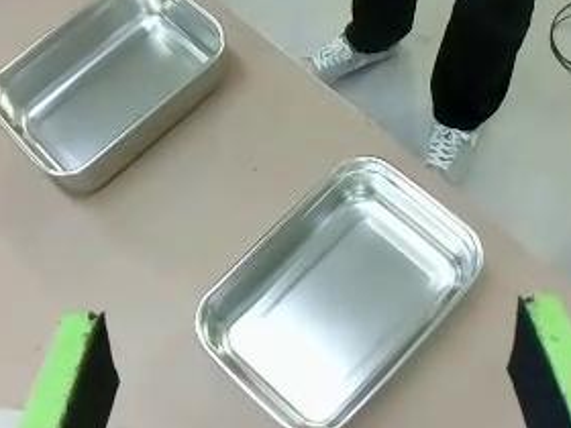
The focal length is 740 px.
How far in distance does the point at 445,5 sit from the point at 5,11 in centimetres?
130.4

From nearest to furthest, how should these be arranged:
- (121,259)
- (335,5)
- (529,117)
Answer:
(121,259) < (529,117) < (335,5)

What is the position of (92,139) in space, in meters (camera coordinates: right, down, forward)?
(-0.163, -0.061, 0.604)

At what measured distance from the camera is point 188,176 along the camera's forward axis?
23.17 inches

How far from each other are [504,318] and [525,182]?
42.86 inches

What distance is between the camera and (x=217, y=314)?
51.7cm

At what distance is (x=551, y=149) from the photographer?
157.6cm

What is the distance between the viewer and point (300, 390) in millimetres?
520

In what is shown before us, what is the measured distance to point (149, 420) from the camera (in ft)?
1.693

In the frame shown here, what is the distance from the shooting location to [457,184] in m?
1.558

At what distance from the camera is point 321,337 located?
53.3 cm

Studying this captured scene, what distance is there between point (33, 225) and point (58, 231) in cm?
2.3

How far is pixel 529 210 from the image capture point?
1528mm

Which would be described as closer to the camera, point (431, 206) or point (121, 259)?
point (431, 206)

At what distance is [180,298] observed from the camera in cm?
55.1

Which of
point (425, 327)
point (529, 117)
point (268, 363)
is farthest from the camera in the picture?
point (529, 117)

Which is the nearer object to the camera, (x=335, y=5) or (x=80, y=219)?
(x=80, y=219)

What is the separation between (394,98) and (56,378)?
5.209 feet

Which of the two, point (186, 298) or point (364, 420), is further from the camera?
point (186, 298)

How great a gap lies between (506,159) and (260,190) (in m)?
1.121

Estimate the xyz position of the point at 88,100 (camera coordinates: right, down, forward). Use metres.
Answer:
(-0.171, -0.096, 0.618)

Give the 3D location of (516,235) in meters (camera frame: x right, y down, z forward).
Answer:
(0.490, 0.053, 1.510)

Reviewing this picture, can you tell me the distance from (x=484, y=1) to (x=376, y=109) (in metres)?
0.537
